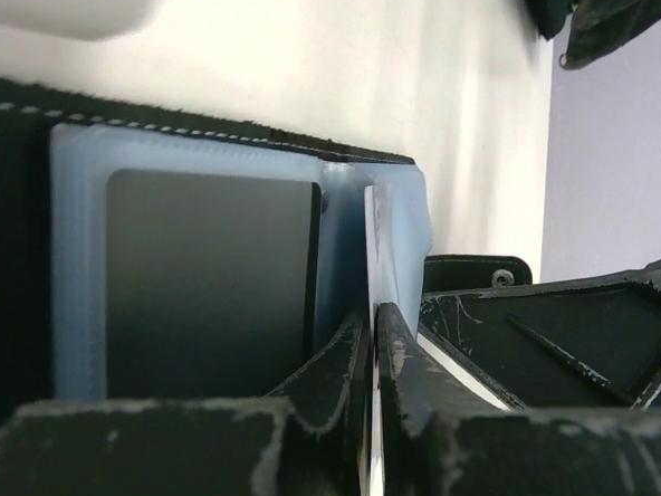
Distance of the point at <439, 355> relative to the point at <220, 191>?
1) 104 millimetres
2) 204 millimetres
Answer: 1
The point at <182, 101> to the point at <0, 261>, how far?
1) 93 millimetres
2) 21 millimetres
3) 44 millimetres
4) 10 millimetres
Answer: 3
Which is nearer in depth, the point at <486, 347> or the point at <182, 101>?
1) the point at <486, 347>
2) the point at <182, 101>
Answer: 2
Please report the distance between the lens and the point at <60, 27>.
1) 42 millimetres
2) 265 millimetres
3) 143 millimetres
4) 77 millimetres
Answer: 4
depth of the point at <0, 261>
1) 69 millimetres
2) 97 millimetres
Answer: 1
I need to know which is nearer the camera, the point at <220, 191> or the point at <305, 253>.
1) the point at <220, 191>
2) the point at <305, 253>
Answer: 1
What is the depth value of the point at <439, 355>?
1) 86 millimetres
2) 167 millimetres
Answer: 2
